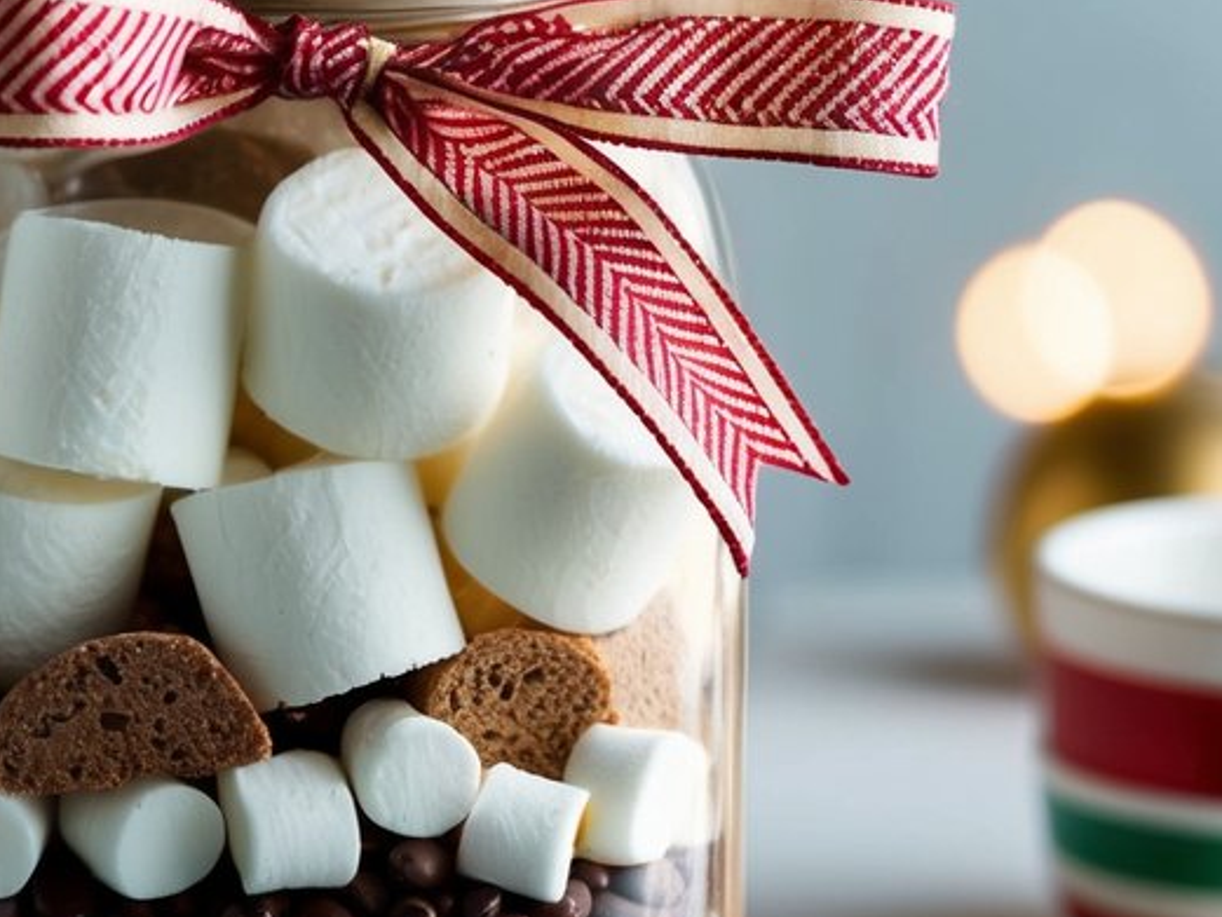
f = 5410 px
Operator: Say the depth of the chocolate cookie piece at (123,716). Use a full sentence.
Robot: The depth of the chocolate cookie piece at (123,716) is 21.4 in.
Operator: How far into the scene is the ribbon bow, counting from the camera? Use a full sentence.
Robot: The ribbon bow has a depth from the camera of 21.7 in.
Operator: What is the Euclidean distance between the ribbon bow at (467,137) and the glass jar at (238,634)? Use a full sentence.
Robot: The Euclidean distance from the ribbon bow at (467,137) to the glass jar at (238,634) measures 2.2 in.
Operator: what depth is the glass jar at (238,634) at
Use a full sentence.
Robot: The glass jar at (238,634) lies at roughly 21.4 in from the camera.
